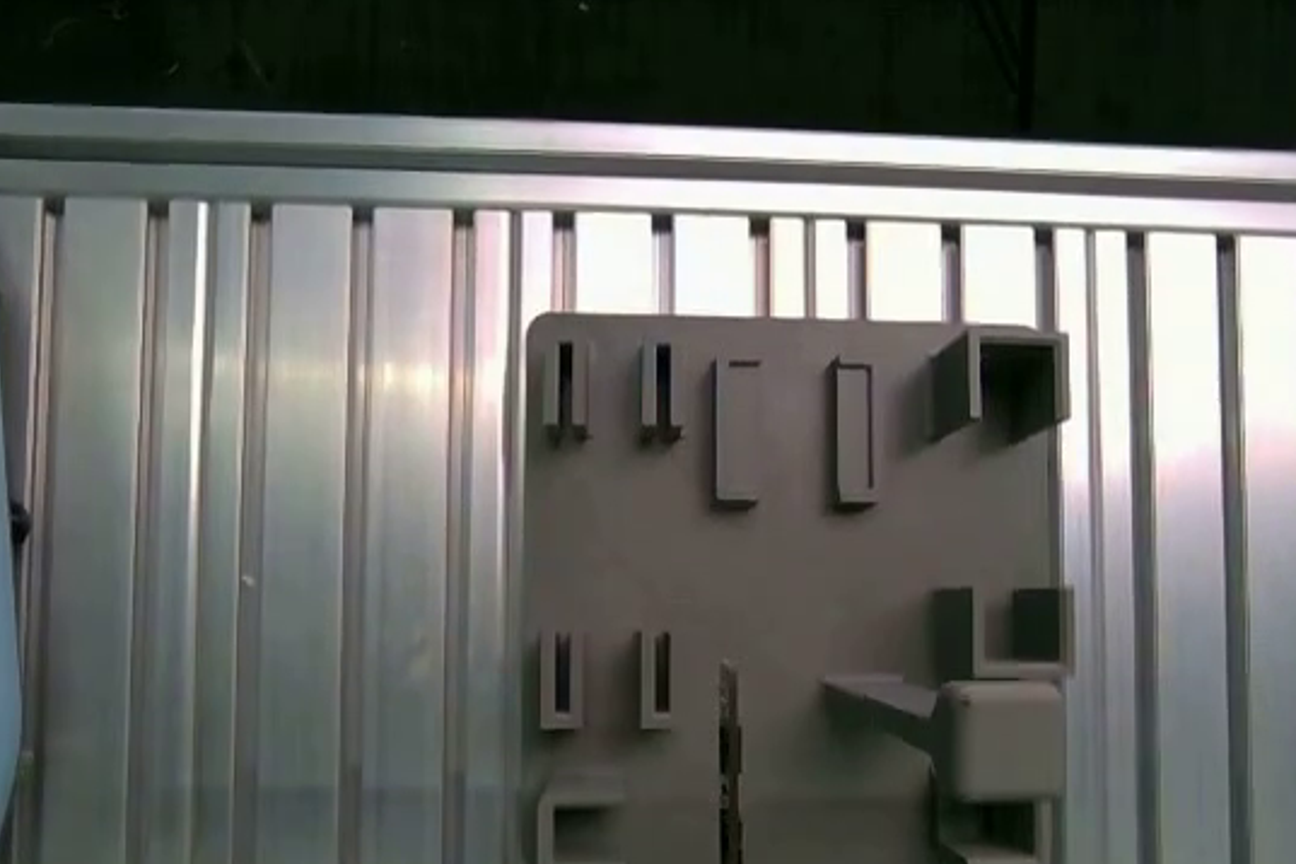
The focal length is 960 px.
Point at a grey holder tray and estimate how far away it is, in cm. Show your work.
Location: (812, 503)
Edges: (524, 597), (1070, 597)
Size in pixels = 1070 − 524 = 546 px
Real size ≈ 20.1 cm
Distance = focal length × real size ÷ size in pixels = 960 × 20.1 ÷ 546 = 35.3 cm
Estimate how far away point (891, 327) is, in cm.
37.9
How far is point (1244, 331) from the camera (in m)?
0.396
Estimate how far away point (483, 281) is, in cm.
37.7
